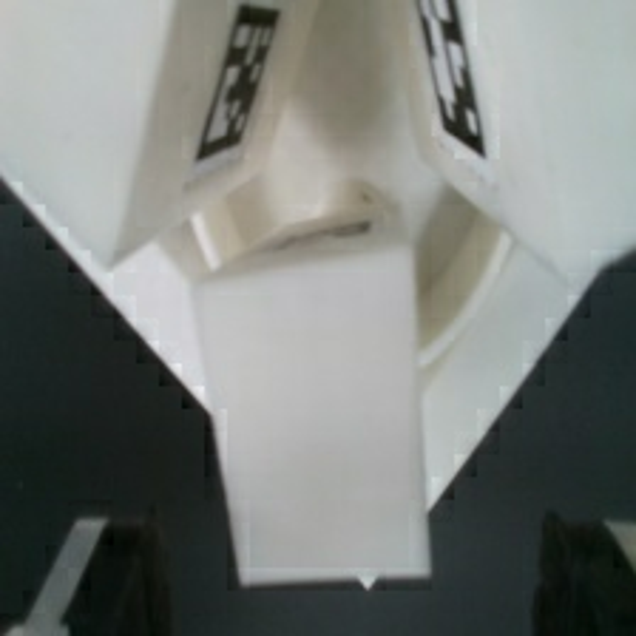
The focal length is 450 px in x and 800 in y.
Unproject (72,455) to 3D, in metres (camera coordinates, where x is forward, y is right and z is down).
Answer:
(0.201, -0.112, 0.036)

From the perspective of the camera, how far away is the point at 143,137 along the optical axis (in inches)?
2.56

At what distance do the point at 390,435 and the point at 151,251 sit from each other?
9.4 cm

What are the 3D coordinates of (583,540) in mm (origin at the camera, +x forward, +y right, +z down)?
(74, 43, 21)

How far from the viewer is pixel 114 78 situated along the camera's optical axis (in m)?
0.062

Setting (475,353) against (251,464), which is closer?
(251,464)

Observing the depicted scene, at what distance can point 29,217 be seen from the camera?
17.0 centimetres

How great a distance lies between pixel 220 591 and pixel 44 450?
8.7 centimetres

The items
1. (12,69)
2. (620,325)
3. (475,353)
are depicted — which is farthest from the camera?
(620,325)

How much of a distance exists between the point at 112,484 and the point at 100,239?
157 mm

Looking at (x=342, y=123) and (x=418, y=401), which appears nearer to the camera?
(x=418, y=401)

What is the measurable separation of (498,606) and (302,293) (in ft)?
0.583

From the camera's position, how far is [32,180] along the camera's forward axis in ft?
0.221

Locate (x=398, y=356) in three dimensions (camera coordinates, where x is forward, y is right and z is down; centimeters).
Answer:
(7.0, 1.2, 0.4)

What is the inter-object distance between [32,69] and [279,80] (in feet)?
0.192

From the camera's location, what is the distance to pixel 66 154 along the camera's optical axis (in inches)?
2.58

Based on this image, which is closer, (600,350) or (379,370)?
(379,370)

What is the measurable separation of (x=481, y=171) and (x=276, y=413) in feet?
0.153

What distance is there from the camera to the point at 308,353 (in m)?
0.071

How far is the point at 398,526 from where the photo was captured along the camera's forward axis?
3.07 inches

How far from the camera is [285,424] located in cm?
7.5

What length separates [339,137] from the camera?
0.144 m

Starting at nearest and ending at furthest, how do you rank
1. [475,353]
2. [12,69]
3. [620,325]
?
[12,69], [475,353], [620,325]
